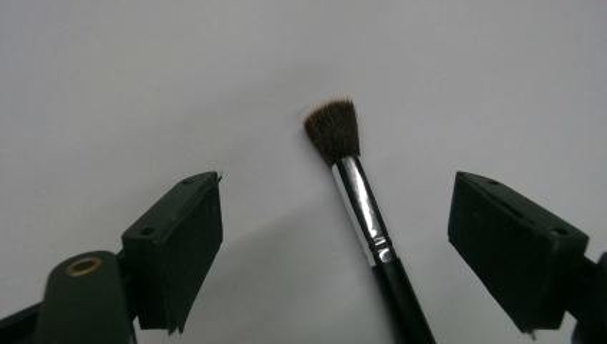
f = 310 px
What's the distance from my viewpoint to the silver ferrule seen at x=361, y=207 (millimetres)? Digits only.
134

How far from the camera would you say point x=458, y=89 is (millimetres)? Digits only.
171

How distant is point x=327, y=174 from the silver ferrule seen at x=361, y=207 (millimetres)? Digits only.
23

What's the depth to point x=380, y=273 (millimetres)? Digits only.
122

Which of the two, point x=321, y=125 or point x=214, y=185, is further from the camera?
point x=321, y=125

